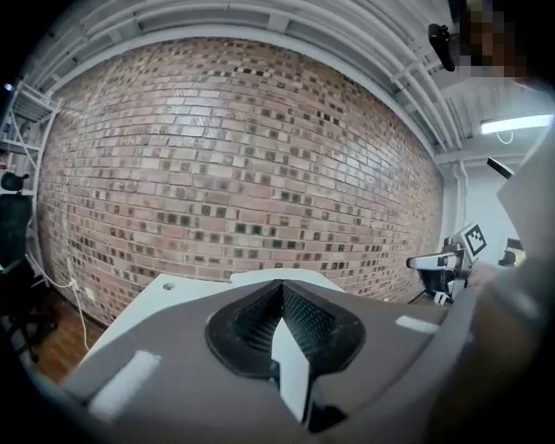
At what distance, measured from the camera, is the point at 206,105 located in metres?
0.481

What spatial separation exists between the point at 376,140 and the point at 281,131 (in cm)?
78.8

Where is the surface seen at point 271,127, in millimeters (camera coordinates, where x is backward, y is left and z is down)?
(-583, 37, -461)

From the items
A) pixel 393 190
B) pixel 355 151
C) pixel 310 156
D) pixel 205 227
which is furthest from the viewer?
pixel 393 190

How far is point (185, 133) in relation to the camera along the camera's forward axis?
1.552 feet

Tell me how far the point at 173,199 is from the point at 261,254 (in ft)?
1.601

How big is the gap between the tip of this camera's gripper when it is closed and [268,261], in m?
0.560

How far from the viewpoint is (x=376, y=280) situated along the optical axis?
918 mm

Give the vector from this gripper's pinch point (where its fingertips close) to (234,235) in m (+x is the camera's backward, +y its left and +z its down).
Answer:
(-0.475, 0.215, 0.027)

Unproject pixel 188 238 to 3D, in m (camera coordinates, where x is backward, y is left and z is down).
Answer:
(-0.527, 0.415, 0.095)

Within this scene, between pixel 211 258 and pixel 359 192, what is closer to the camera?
pixel 211 258

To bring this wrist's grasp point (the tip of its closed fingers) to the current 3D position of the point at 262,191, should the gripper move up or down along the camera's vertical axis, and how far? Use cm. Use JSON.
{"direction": "up", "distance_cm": 18.0}

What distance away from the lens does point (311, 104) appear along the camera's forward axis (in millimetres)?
627

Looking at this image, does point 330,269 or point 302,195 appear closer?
point 302,195

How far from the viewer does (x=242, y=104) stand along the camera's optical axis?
0.529 m

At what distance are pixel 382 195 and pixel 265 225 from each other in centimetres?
90.3

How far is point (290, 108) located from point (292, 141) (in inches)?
8.25

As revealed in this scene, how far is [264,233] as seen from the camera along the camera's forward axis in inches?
24.57

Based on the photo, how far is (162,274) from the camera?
494 millimetres

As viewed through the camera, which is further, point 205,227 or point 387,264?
point 387,264

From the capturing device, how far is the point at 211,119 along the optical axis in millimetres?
498

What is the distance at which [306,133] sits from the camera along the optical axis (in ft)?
2.081

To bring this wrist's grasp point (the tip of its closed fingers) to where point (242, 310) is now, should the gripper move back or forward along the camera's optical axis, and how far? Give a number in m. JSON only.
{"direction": "back", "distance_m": 0.053}

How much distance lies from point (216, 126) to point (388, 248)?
1466 millimetres

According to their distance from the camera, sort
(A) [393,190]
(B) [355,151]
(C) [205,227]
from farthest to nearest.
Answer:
(A) [393,190] → (B) [355,151] → (C) [205,227]

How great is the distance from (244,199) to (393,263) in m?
1.393

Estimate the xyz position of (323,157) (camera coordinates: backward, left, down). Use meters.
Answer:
(-0.672, -0.244, -0.340)
